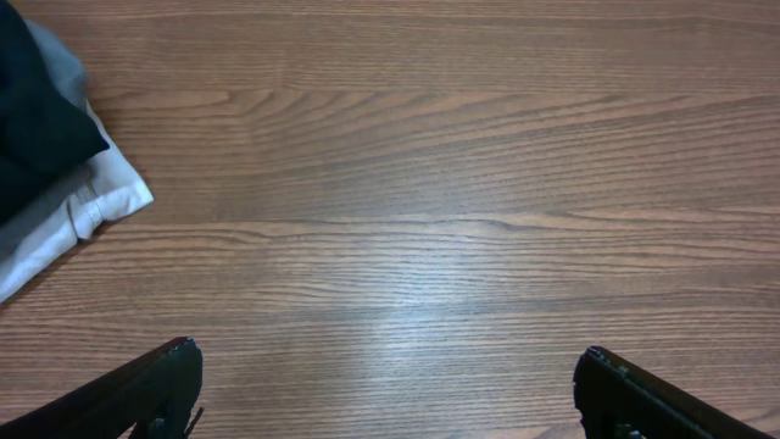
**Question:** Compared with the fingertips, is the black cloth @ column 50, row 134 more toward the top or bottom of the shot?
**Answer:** The black cloth @ column 50, row 134 is closer to the top edge than the fingertips.

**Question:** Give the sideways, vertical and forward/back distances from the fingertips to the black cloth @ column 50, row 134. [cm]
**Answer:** The fingertips need to go 18.9 cm left, 1.9 cm up and 14.5 cm forward.

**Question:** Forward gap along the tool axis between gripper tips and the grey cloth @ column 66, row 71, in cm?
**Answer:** About 20.8 cm, forward only.

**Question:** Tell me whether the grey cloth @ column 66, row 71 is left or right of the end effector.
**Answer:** The grey cloth @ column 66, row 71? left.

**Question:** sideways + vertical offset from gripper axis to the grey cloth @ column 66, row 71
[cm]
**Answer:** Aligning the claw with the grey cloth @ column 66, row 71 in the tool frame takes 21.7 cm left and 4.6 cm up.

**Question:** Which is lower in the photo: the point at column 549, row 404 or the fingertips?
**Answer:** The point at column 549, row 404 is lower in the photo.

